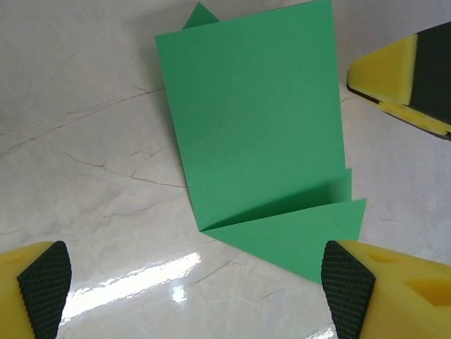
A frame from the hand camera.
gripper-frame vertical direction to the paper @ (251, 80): Up
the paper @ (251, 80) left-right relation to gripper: Right
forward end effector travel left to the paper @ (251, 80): 9.0 centimetres
